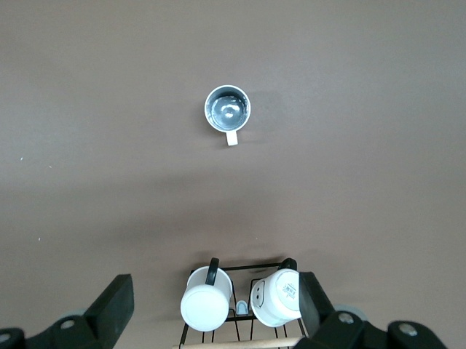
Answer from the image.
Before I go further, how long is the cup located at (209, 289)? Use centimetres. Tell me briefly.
The object referred to as the cup located at (209, 289) is roughly 12.5 centimetres long.
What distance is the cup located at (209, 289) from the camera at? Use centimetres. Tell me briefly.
The depth of the cup located at (209, 289) is 50.3 centimetres.
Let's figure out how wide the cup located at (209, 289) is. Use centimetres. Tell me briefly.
The breadth of the cup located at (209, 289) is about 8.1 centimetres.
